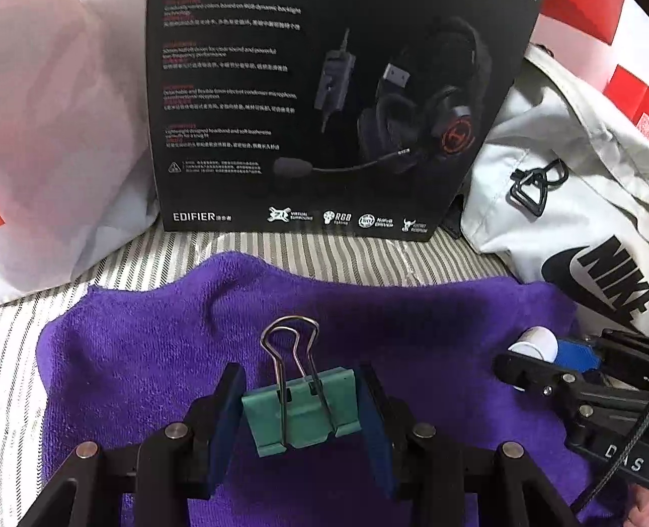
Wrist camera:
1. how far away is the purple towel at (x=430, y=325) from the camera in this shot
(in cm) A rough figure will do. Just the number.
17
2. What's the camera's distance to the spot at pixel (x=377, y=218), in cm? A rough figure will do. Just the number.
22
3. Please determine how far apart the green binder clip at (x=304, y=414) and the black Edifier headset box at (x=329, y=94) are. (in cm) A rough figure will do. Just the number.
15
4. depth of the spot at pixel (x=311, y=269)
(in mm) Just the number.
204
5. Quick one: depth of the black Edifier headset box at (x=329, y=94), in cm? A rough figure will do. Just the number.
15
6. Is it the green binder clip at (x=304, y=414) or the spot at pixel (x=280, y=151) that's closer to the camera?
green binder clip at (x=304, y=414)
